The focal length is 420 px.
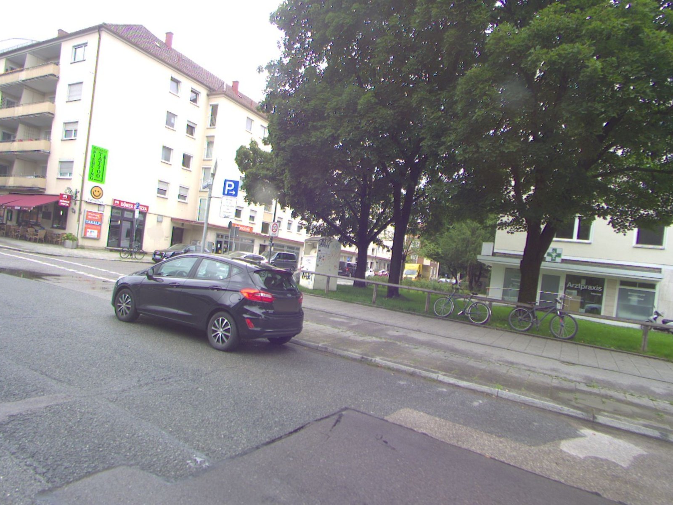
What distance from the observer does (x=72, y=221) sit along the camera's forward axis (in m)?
28.9

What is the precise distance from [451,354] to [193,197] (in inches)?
1287

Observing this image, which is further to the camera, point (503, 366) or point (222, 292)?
point (503, 366)

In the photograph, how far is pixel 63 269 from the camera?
15.7 metres

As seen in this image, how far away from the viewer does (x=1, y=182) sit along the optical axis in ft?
110

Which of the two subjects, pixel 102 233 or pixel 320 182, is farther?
pixel 102 233

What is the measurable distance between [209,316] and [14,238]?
30248 mm

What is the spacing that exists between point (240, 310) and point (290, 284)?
4.14ft

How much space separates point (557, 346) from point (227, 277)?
8.42 meters

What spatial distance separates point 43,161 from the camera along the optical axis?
111 feet

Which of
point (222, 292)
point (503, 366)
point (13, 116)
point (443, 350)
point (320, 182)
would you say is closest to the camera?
point (222, 292)

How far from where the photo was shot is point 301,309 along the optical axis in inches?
273

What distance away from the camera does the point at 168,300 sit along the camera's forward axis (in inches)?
281

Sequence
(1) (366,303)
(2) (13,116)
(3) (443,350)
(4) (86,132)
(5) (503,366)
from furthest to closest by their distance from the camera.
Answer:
(2) (13,116), (4) (86,132), (1) (366,303), (3) (443,350), (5) (503,366)

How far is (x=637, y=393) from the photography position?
702cm

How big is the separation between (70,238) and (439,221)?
24.2 metres

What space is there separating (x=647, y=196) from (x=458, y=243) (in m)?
24.4

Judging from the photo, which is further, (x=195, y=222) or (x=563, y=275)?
(x=195, y=222)

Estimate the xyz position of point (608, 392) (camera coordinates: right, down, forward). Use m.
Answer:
(4.52, 2.24, 6.94)

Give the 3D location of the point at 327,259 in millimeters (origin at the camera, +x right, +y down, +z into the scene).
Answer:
(-391, 281, 16984)

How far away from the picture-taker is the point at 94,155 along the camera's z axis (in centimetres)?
2879

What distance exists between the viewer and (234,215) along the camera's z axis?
1044cm

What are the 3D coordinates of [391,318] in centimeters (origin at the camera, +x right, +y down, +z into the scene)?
(158, 182, 1191)
